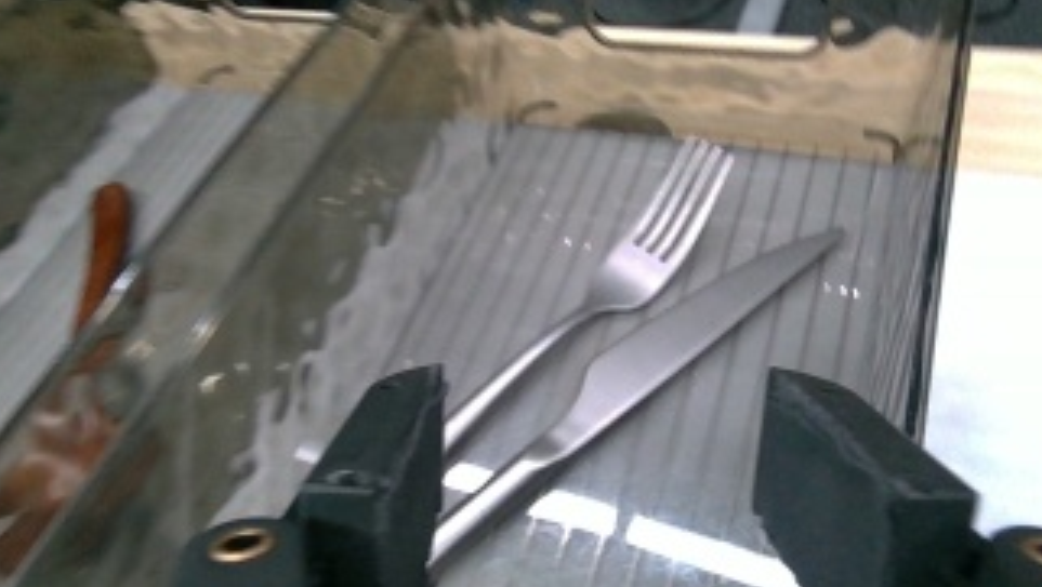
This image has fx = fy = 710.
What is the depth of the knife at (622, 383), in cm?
22.9
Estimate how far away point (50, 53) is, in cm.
31.0
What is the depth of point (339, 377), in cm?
22.1
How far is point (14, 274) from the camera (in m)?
0.298
